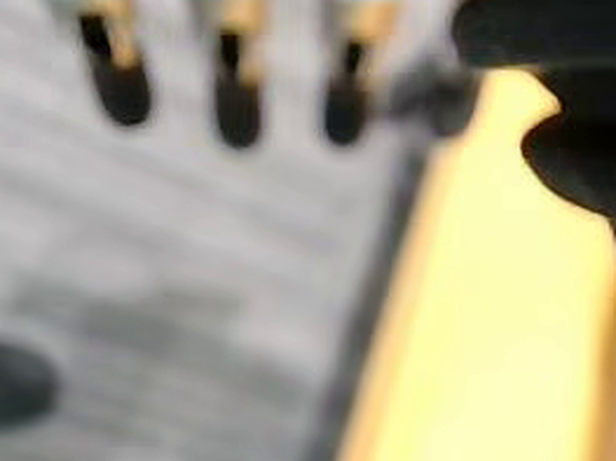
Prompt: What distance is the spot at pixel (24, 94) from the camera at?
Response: About 568 millimetres from the camera.

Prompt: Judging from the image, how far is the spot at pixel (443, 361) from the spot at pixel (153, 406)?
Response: 246 millimetres

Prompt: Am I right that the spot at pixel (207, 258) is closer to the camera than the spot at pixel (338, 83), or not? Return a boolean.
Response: False

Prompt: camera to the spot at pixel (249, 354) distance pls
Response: The spot at pixel (249, 354) sits about 605 millimetres away.

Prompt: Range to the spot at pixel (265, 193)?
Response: 644 millimetres.

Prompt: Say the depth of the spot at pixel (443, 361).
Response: It's 450 millimetres away.

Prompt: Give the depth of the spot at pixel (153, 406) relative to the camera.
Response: Close to 560 millimetres.

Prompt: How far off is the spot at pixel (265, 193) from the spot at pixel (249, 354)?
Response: It's about 148 millimetres.

